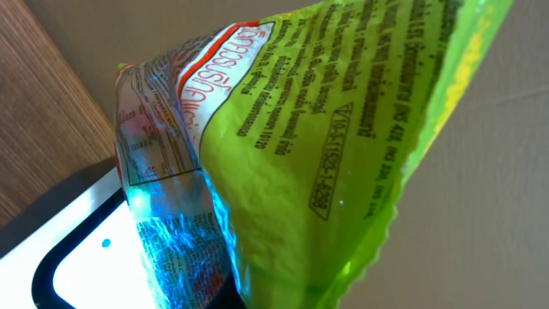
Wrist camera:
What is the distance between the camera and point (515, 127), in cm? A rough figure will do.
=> 19 centimetres
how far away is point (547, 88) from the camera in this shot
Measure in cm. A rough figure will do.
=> 17 centimetres
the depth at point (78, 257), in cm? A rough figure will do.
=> 11 centimetres
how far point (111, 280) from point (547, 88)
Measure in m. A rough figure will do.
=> 0.26 metres
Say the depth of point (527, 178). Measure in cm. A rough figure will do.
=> 20 centimetres
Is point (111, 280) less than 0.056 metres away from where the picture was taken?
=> no
